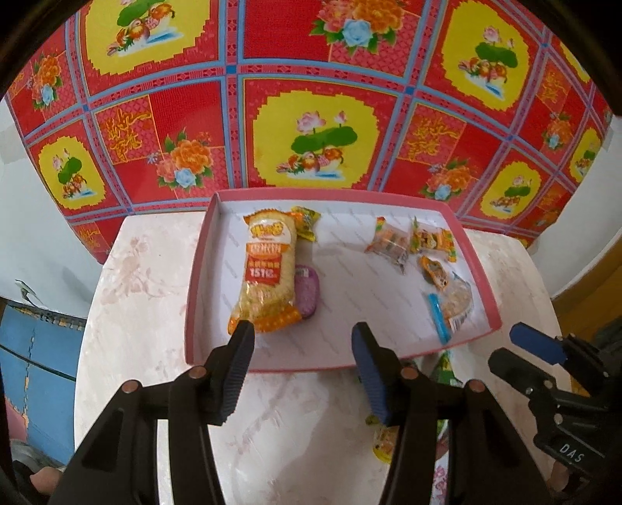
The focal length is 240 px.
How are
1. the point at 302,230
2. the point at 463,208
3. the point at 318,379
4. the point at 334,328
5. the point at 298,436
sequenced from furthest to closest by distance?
the point at 463,208
the point at 302,230
the point at 334,328
the point at 318,379
the point at 298,436

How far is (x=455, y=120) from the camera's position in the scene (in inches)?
6.50

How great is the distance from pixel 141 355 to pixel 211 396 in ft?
0.46

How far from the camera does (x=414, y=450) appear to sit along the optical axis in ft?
0.14

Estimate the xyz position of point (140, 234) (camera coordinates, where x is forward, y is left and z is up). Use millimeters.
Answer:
(223, 181, 34)

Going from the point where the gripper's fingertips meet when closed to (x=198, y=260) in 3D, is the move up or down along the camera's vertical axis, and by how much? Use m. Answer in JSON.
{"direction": "up", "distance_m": 0.038}

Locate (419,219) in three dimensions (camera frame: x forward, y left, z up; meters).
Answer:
(0.275, -0.152, 0.059)

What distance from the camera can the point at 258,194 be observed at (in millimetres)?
235

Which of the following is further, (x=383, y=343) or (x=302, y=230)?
(x=302, y=230)

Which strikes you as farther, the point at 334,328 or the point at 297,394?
the point at 334,328

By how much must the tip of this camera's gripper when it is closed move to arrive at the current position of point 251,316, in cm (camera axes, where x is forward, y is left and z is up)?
(3.3, 3.5, -0.2)

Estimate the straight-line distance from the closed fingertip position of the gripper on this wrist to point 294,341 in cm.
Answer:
5.6

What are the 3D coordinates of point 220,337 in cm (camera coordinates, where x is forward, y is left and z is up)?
(17.5, 6.4, -5.8)

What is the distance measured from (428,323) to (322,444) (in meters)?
0.14

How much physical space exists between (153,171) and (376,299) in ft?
0.84

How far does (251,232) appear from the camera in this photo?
18.4cm

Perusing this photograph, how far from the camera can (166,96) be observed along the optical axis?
0.451 ft

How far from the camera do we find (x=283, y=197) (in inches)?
9.53

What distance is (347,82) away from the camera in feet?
0.48

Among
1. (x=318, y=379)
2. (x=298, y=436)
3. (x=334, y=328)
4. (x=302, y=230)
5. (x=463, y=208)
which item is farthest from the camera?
(x=463, y=208)

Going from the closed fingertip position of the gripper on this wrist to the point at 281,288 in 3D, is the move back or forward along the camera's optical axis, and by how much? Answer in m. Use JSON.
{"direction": "forward", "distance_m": 0.034}

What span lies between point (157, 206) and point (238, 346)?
23.0cm

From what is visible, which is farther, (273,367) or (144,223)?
(144,223)

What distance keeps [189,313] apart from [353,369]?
0.13 m

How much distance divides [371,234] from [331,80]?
164 millimetres

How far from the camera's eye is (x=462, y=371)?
6.83 inches

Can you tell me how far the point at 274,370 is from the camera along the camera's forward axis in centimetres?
13.9
